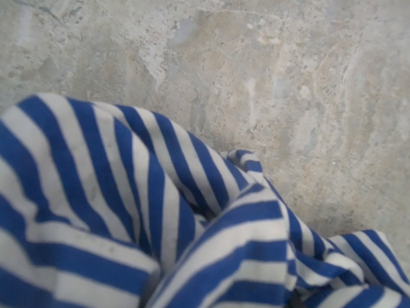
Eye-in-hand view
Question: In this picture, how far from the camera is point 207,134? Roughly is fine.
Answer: Point 207,134 sits about 5 in away.

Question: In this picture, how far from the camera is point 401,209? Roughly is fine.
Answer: Point 401,209 sits about 5 in away.

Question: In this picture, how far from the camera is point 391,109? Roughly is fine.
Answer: Point 391,109 sits about 5 in away.

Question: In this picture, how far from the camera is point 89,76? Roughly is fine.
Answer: Point 89,76 sits about 5 in away.

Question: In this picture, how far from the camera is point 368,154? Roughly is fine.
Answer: Point 368,154 sits about 5 in away.

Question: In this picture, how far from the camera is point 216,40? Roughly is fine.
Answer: Point 216,40 sits about 5 in away.

